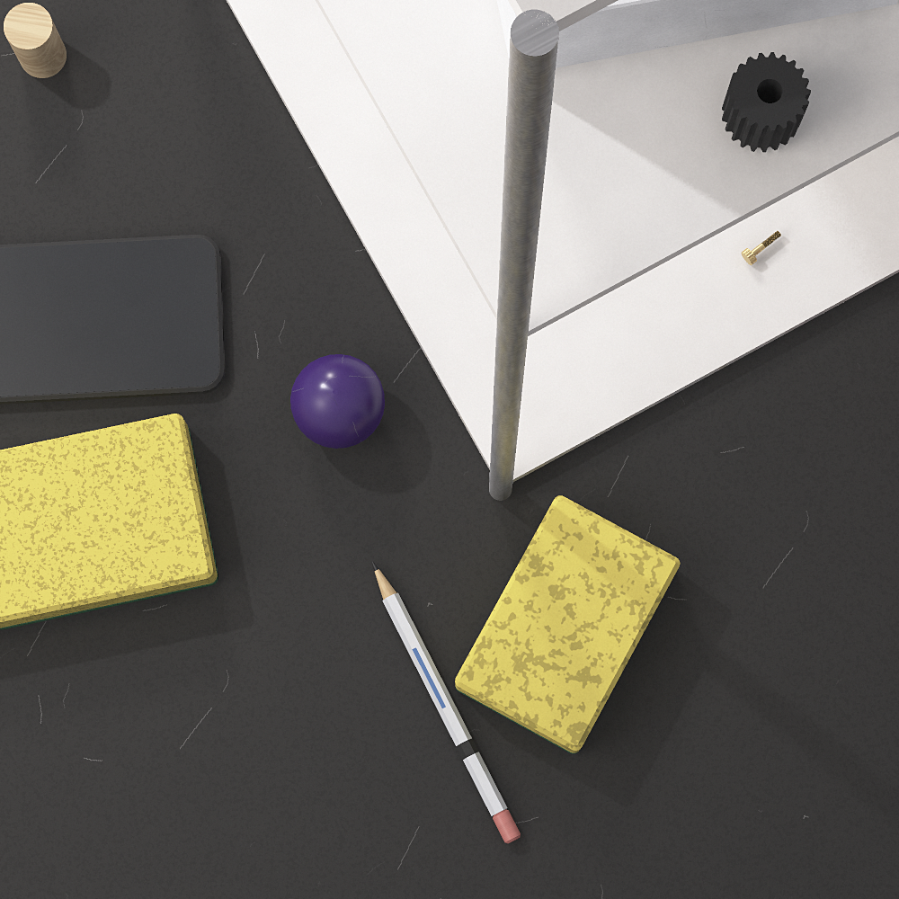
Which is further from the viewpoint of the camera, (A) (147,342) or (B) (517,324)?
(A) (147,342)

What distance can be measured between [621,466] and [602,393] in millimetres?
32

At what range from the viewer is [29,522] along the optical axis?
1048 mm

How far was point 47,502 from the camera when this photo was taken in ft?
3.443

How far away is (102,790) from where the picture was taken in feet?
3.461

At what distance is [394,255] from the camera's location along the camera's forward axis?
108.6 centimetres

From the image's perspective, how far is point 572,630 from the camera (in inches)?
40.84

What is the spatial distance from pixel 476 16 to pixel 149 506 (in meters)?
0.321

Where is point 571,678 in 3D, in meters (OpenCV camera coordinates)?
(0.050, 0.094, 1.034)

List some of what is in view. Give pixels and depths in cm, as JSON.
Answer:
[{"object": "ball", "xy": [337, 401], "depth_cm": 104.3}, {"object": "sponge", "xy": [566, 624], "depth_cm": 103.8}]

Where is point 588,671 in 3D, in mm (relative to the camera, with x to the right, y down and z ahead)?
(57, 91, 1034)

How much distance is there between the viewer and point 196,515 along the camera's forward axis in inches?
41.26

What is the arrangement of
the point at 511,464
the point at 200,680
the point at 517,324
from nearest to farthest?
the point at 517,324 → the point at 511,464 → the point at 200,680

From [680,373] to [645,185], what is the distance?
28.7cm

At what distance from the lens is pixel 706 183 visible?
0.796 metres

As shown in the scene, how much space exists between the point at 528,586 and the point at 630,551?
45mm

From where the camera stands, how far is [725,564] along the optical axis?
1069 mm

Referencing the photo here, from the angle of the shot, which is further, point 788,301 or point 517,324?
point 788,301
